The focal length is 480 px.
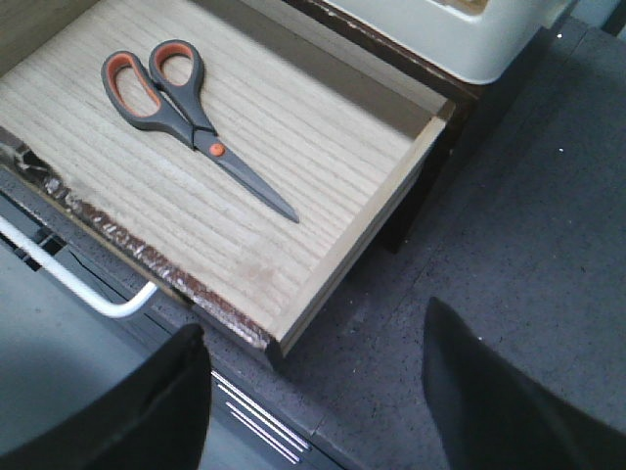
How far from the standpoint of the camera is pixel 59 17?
15.28 inches

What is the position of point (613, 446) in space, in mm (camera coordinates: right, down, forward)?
(40, 29, 63)

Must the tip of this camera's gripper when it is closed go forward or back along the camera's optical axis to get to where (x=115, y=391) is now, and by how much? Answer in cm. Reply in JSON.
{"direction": "back", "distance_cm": 3.4}

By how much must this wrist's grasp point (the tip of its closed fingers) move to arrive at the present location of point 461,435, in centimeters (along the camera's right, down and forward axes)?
(2.6, 0.8, -2.4)

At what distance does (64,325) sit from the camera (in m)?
1.276

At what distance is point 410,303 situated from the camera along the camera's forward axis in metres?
0.430

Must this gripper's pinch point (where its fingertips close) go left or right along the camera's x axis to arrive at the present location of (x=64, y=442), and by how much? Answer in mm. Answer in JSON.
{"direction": "left", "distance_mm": 38}

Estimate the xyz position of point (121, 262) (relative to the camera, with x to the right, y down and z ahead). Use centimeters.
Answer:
(-16.7, 3.5, 43.0)

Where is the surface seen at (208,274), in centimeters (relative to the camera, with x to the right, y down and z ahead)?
(-6.6, 3.3, 31.3)

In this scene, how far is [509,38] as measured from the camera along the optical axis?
0.256m

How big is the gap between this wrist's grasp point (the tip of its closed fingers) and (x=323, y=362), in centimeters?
29.4

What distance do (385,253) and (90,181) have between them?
258 mm

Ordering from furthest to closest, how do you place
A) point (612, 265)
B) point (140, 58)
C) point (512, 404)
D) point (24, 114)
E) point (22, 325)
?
point (22, 325), point (612, 265), point (140, 58), point (24, 114), point (512, 404)

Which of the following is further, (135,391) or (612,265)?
(612,265)

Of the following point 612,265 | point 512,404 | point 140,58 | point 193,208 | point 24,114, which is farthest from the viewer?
point 612,265

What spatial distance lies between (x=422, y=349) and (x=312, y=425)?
112mm

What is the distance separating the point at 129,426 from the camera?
7.2 cm

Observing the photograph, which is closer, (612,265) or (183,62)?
(183,62)

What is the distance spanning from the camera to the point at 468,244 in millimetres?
463

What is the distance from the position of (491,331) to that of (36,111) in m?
0.408

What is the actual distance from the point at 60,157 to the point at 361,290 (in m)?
0.263

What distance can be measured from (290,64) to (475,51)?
6.70 inches

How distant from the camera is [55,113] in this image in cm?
36.3

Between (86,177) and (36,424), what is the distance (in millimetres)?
1085

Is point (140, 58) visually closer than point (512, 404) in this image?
No

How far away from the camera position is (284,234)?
12.92 inches

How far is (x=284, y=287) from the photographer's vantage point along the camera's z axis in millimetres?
312
